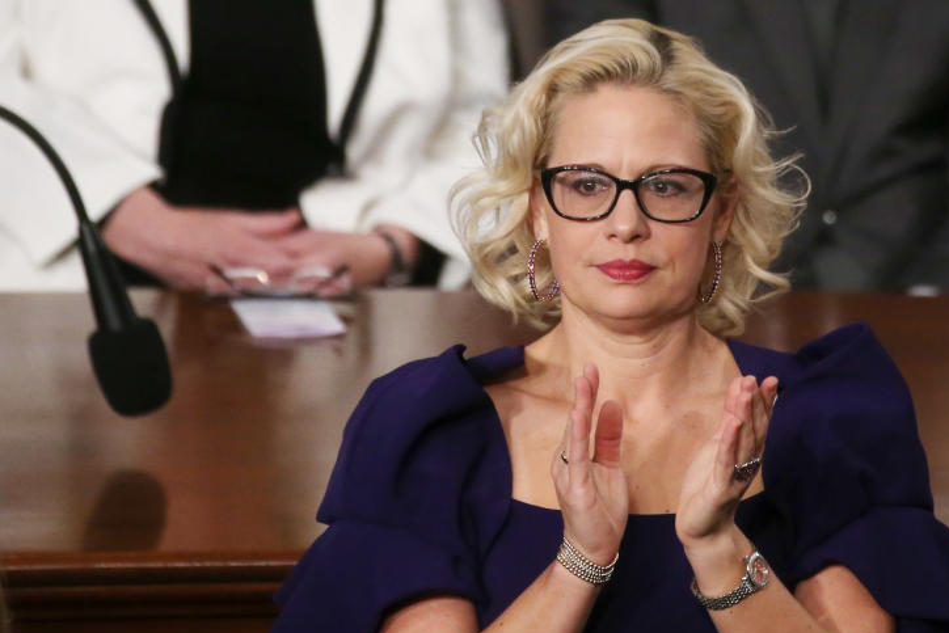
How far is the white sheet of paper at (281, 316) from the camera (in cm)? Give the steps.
Endpoints: (238, 318), (342, 319)
Real size ~ 8.6 cm
Apparent size = sqrt((342 - 238)**2 + (319 - 318)**2) = 104 px
Focal length ~ 13850 px
Distance from the camera = focal length * real size / apparent size = 13850 * 8.6 / 104 = 1145.3 cm
